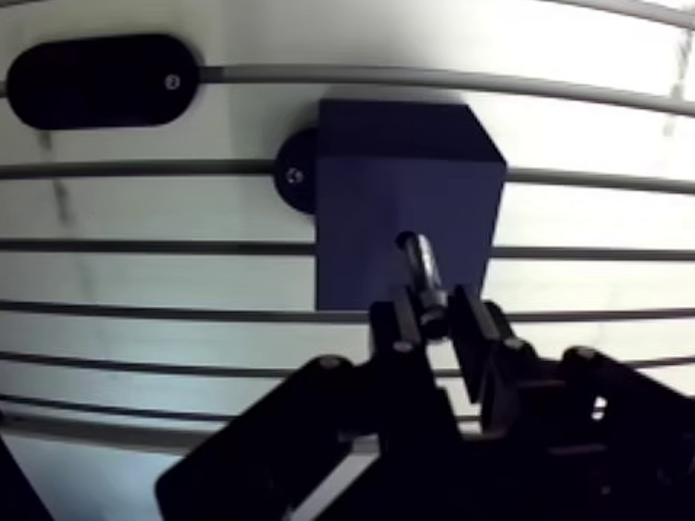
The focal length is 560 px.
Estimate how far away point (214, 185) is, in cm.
29.0
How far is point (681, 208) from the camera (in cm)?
29.9
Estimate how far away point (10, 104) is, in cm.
24.6
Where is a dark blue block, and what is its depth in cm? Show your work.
Pixel: (410, 162)
Edges: (317, 205), (497, 205)
Apparent size = 497 - 317 = 180 px
Actual size ~ 7.2 cm
Depth = focal length * actual size / apparent size = 560 * 7.2 / 180 = 22.4 cm
